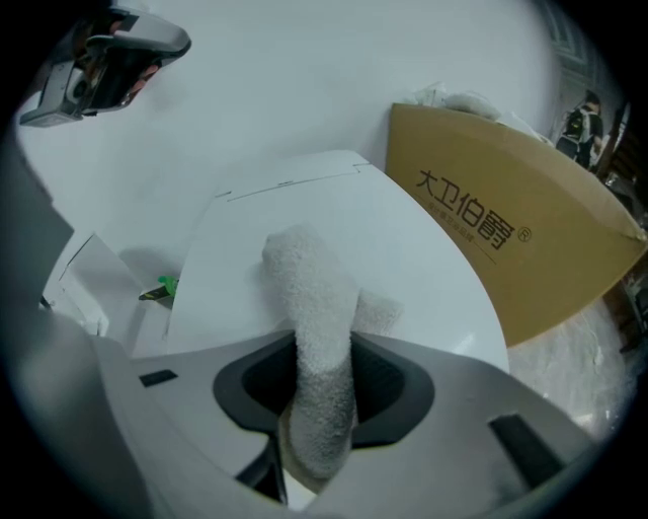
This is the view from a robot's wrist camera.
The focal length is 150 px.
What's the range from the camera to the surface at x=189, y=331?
122 millimeters
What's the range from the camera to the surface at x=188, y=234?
562 millimeters
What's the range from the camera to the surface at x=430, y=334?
108 millimeters
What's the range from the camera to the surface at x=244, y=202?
273 millimeters
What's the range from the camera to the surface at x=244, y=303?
143 millimeters
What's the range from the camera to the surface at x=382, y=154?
571 millimeters
